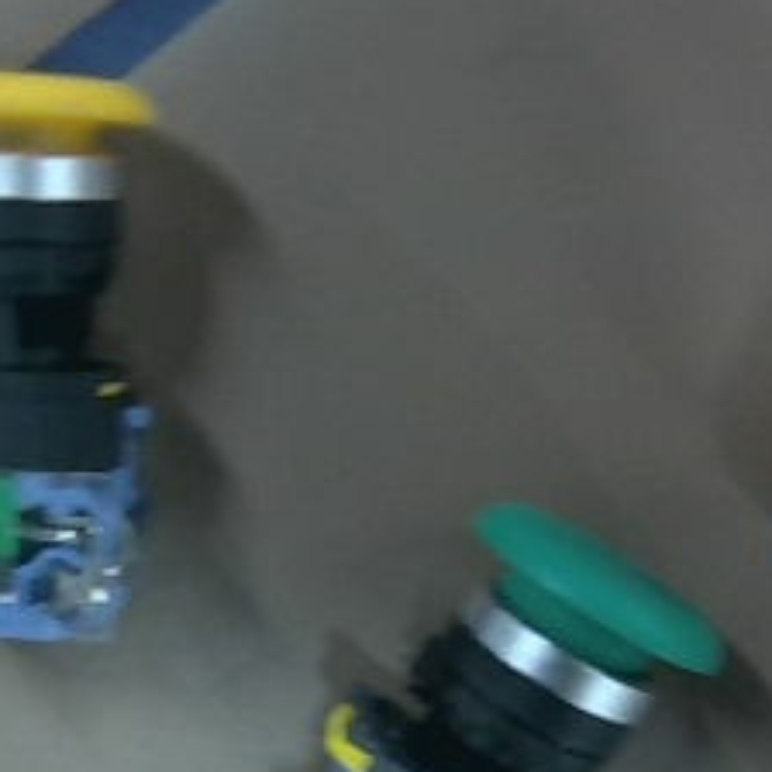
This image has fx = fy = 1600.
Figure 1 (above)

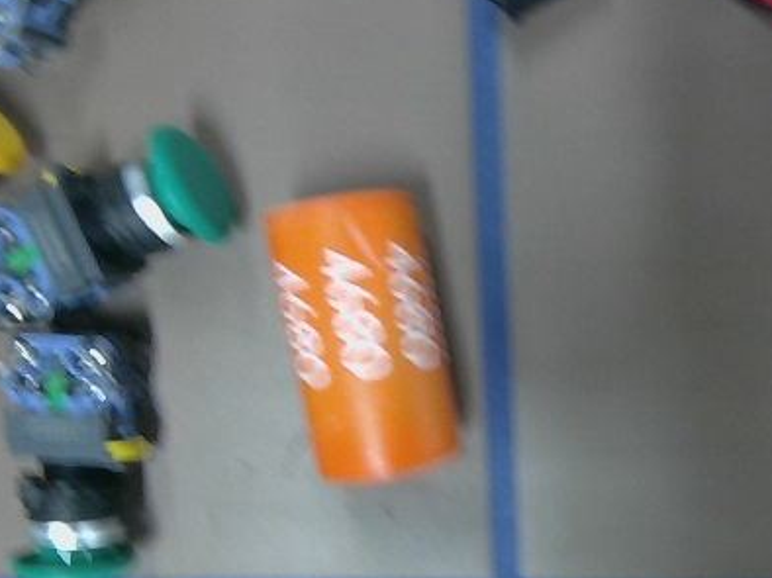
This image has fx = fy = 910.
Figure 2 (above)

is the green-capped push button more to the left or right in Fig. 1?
Right.
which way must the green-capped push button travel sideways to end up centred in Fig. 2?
Right.
